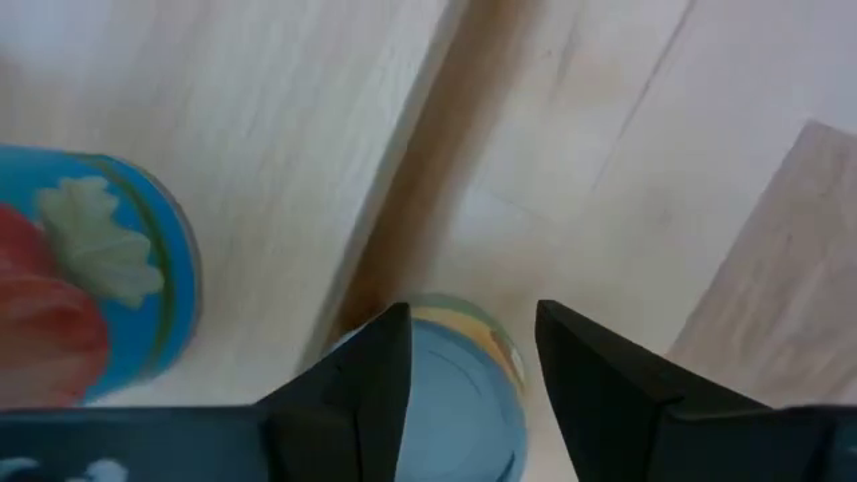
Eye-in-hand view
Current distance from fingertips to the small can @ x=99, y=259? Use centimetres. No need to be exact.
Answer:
Looks like 8 centimetres.
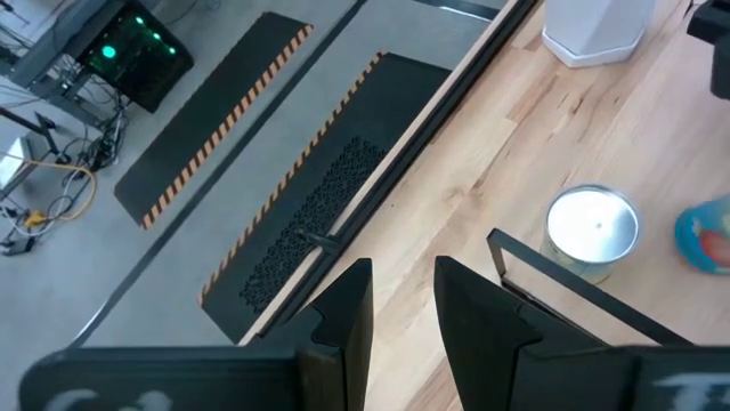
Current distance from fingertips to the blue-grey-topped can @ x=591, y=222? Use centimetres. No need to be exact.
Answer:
Looks like 26 centimetres.
